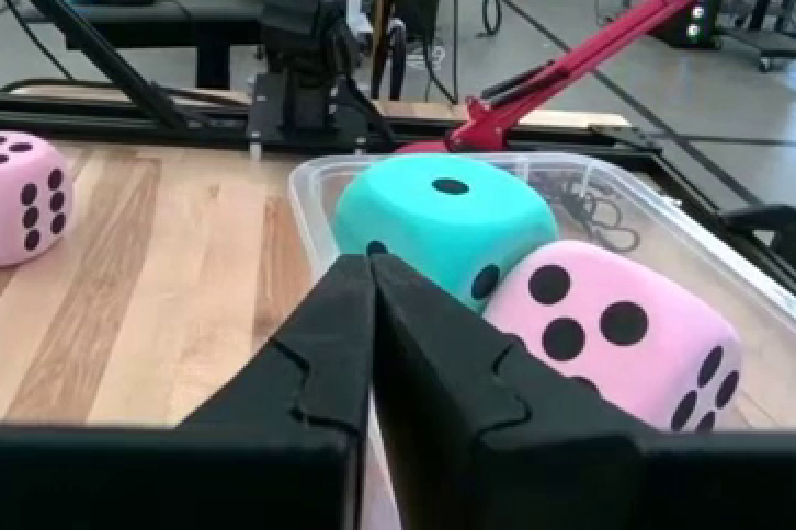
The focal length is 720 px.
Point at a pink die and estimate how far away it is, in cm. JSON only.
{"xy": [599, 314], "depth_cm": 26.8}
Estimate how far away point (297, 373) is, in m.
0.068
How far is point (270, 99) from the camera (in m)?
0.778
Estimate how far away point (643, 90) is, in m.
3.723
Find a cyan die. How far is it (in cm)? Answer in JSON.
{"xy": [439, 211], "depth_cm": 30.7}
